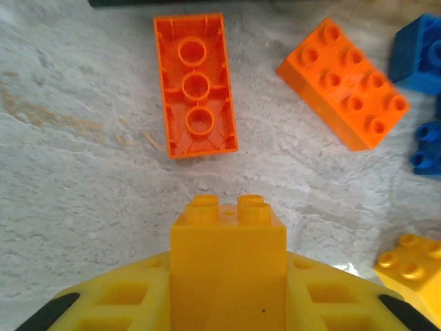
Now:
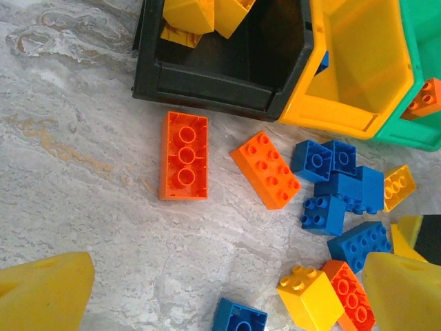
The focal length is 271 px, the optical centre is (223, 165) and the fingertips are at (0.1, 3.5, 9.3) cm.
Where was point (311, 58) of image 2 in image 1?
out of view
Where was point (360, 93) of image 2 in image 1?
out of view
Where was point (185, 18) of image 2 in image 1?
out of view
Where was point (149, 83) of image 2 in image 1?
out of view
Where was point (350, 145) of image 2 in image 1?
out of view
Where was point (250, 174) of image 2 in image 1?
[313, 99]
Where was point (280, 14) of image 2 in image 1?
out of view
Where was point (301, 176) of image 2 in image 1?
[409, 86]
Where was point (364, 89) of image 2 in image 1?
out of view
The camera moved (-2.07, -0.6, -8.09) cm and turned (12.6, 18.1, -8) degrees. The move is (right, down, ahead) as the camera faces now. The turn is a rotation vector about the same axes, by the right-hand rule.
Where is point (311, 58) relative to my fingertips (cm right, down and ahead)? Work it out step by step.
Same point in image 1: out of view, so can't triangulate
Depth by eye: about 20.2 cm
Right of the camera = (x - centre x) * depth / focal length = (311 - 223) * 20.2 / 271 = 6.6 cm
Down from the camera = (y - centre y) * depth / focal length = (58 - 165) * 20.2 / 271 = -8.0 cm
Offset = (right, down, depth) - fingertips = (6.6, -8.0, 20.2) - (0.1, 3.5, 9.3) = (6.5, -11.5, 10.9) cm
Is that point where the fingertips would close? no
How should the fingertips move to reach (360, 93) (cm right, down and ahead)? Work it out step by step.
Same point in image 1: out of view, so can't triangulate
Depth by eye: about 28.9 cm
Right of the camera: about 14.7 cm
Down from the camera: about -7.8 cm
Offset = (right, down, depth) - fingertips = (14.7, -7.8, 28.9) - (0.1, 3.5, 9.3) = (14.6, -11.3, 19.6) cm
Is that point where the fingertips would close? no
